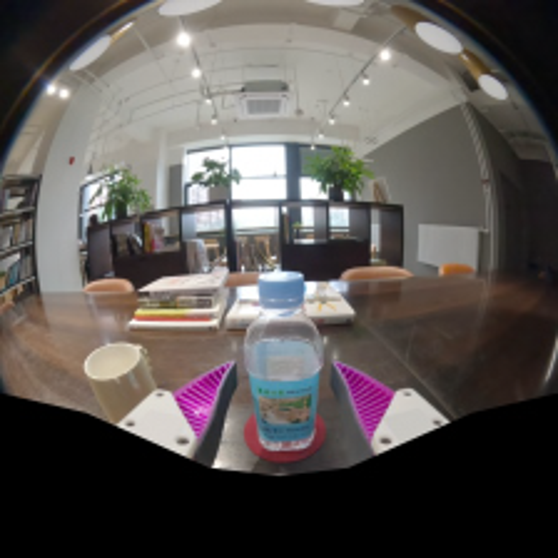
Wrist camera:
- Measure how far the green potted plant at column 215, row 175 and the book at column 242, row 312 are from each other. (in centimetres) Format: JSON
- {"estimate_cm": 160.0}
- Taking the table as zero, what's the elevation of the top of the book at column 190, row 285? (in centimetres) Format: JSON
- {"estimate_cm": 8.2}
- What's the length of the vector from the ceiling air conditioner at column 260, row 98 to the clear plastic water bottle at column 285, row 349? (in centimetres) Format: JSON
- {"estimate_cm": 382.4}
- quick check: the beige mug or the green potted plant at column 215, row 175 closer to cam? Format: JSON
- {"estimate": "beige mug"}
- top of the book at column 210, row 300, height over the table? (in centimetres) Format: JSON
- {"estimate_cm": 5.9}
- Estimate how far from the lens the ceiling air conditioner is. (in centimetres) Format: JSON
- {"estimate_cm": 257.1}
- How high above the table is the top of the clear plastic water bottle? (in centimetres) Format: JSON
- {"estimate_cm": 17.8}
